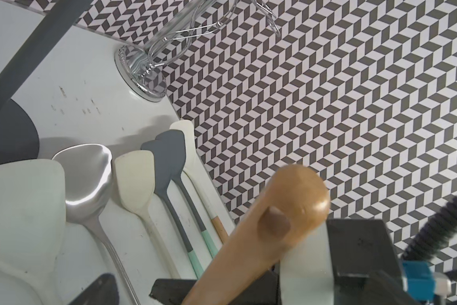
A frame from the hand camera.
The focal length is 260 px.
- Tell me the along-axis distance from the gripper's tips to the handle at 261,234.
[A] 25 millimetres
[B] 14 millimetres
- [B]
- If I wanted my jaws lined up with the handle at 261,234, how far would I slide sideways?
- right 13 millimetres
